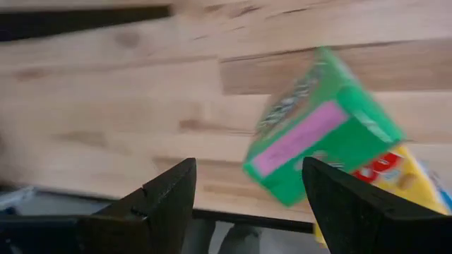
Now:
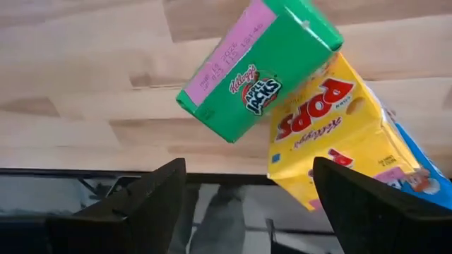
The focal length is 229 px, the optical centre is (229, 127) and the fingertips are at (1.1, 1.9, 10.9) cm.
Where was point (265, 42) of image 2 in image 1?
[335, 137]
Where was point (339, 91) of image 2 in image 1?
[387, 162]
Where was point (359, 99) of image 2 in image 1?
[409, 176]
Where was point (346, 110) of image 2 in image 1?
[396, 183]
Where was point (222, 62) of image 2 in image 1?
[291, 145]
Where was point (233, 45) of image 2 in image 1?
[303, 133]
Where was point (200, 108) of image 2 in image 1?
[266, 178]
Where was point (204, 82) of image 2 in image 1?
[272, 158]
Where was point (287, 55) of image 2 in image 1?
[352, 146]
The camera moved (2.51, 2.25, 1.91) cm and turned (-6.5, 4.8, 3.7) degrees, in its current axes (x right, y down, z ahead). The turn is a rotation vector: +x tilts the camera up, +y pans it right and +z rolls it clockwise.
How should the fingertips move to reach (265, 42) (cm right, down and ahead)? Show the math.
Match in image 1: (335, 137)
Lens distortion: small
Corrected for the turn = (335, 137) rotated by (6.5, -4.8, -3.7) degrees = (312, 105)
Shift in y = 105 - 42 = 63 px
Pixels from centre = 105 - 127 = -22 px
Depth = (focal length * move down - pixels from centre * move ahead) / shift = (229 * 2.25 - (-22) * 1.91) / 63 = (515.25 - (-42.02)) / 63 = 557.27 / 63 = 8.8 cm
Right of the camera = (x - centre x) * depth / focal length = (265 - 229) * 8.8 / 229 = 1.4 cm
Down from the camera = (y - centre y) * depth / focal length = (42 - 127) * 8.8 / 229 = -3.3 cm
From the fingertips = (right, down, depth) - fingertips = (1.4, -3.3, 8.8) - (1.1, 1.9, 10.9) = (0.3, -5.2, -2.1) cm
Would the fingertips close on that exact spot? no
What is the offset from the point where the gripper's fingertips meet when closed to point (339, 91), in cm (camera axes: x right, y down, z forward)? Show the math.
Match in image 1: (387, 162)
Lens distortion: small
Corrected for the turn = (387, 162) rotated by (6.5, -4.8, -3.7) degrees = (360, 126)
Shift in y = 126 - 91 = 35 px
Pixels from centre = 126 - 127 = -1 px
Depth = (focal length * move down - pixels from centre * move ahead) / shift = (229 * 2.25 - (-1) * 1.91) / 35 = (515.25 - (-1.91)) / 35 = 517.16 / 35 = 14.8 cm
Right of the camera = (x - centre x) * depth / focal length = (339 - 229) * 14.8 / 229 = 7.1 cm
Down from the camera = (y - centre y) * depth / focal length = (91 - 127) * 14.8 / 229 = -2.3 cm
From the fingertips = (right, down, depth) - fingertips = (7.1, -2.3, 14.8) - (1.1, 1.9, 10.9) = (6.0, -4.2, 3.9) cm
Would the fingertips close on that exact spot? no
